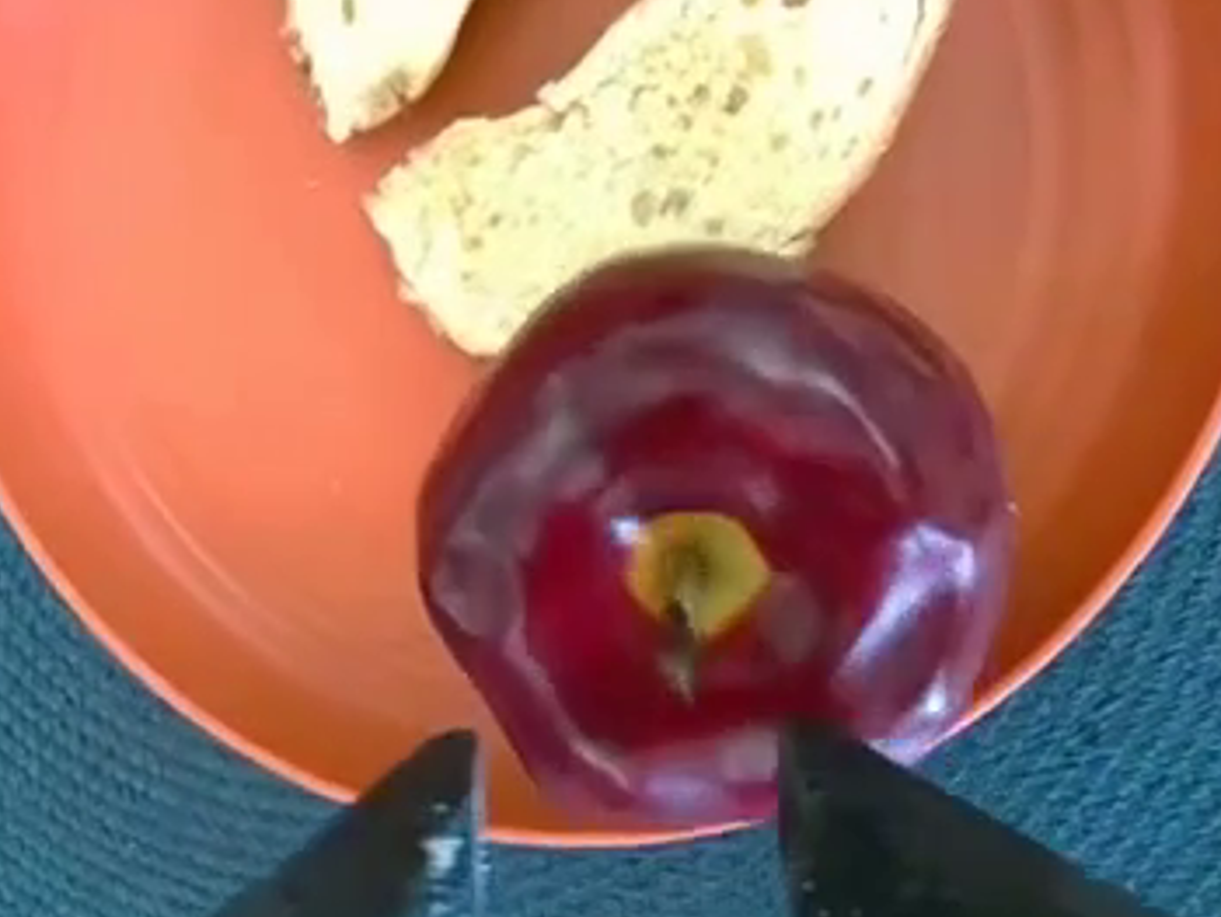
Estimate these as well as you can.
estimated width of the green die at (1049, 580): not visible
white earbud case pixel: white earbud case not visible
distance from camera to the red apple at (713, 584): 11.3 cm
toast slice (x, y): (671, 99)
